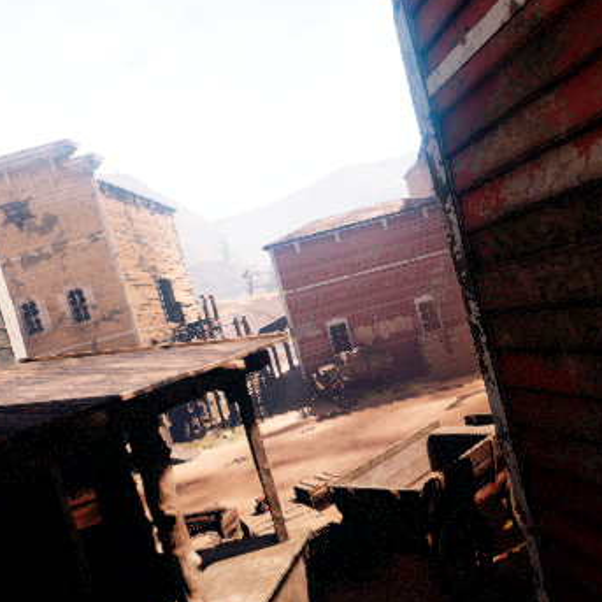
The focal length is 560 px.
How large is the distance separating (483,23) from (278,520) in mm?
6846

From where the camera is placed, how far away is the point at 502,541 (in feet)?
25.7

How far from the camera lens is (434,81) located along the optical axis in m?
2.96

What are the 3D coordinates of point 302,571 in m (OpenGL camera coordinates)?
(0.06, -3.70, -7.52)

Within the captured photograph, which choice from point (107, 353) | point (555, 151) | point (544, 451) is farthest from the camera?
point (107, 353)

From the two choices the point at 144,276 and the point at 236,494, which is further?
the point at 144,276

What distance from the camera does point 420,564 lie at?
794 centimetres

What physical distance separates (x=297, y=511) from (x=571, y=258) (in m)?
8.04

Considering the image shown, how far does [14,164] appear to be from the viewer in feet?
79.2

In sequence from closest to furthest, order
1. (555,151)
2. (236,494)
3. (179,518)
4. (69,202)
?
(555,151) → (179,518) → (236,494) → (69,202)

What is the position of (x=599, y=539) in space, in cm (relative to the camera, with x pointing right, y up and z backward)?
(143, -115, -247)

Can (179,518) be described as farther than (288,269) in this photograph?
No

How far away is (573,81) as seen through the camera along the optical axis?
203 centimetres

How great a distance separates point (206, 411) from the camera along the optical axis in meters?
28.9

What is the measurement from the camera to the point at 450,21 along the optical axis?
2.72 metres

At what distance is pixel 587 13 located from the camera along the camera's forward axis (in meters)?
1.89

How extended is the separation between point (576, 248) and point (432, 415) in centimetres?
1517

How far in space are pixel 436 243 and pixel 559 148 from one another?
876 inches

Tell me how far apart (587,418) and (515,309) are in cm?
64

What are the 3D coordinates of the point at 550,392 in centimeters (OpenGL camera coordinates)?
(122, -45, -259)

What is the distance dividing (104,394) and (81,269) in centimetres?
2082

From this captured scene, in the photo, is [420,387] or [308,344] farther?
[308,344]

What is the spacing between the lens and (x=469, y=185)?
286 cm
